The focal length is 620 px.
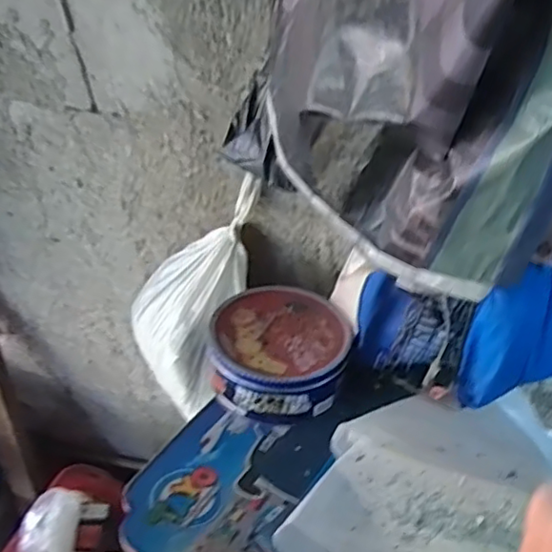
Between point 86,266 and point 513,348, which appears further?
point 86,266

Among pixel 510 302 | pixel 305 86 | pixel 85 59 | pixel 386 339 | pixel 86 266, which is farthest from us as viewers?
pixel 86 266

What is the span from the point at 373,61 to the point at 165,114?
1.431 feet

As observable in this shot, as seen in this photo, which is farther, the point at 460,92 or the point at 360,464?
the point at 360,464

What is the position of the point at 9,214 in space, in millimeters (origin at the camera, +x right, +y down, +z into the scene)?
(-430, -89, 1149)

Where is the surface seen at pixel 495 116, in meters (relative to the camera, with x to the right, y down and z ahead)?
(0.175, -0.123, 0.497)

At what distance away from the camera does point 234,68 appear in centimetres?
82.4

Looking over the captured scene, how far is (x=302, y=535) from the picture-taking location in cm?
54.5

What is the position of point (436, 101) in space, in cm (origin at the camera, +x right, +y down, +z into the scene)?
(11.5, -12.0, 45.2)

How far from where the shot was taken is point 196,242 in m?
1.01

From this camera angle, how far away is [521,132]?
47.9 centimetres

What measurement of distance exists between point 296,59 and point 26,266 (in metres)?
0.81

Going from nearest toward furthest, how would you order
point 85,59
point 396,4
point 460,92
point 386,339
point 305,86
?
point 460,92
point 396,4
point 305,86
point 386,339
point 85,59

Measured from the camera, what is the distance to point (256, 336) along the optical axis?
2.743 ft

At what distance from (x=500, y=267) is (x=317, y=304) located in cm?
32.7

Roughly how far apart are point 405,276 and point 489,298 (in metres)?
0.11

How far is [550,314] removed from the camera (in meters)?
0.69

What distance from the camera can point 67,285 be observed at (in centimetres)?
122.8

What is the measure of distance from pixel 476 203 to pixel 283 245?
0.46 meters

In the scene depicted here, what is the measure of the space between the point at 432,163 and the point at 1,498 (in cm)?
133.4

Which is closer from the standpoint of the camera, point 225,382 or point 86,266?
point 225,382

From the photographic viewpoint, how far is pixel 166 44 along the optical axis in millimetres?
826

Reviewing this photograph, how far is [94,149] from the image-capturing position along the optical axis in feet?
3.30
